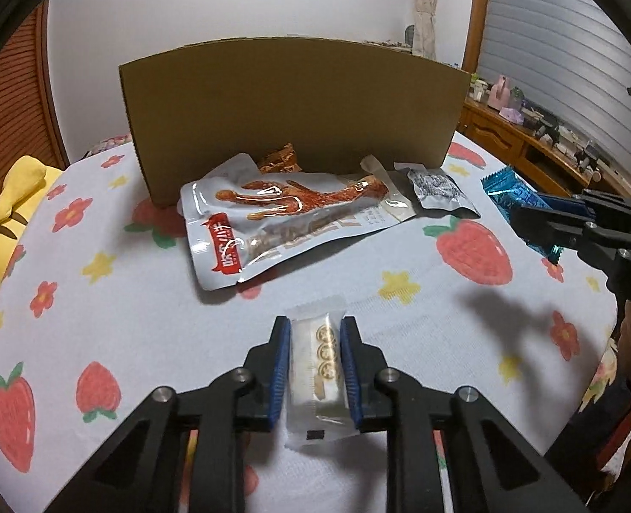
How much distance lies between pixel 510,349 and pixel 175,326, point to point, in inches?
Roughly 7.9 inches in a straight line.
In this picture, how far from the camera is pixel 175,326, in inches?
Looks like 4.8 inches.
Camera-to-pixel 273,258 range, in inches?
Estimated at 5.9 inches.
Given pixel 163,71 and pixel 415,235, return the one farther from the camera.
Pixel 415,235 is further away.
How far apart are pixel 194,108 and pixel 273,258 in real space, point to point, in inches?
Just about 4.5 inches.
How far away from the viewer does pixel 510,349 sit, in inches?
About 4.9 inches.
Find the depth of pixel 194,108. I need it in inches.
Pixel 194,108 sits about 5.5 inches away.
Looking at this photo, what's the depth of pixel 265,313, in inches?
I'd say 5.3 inches.
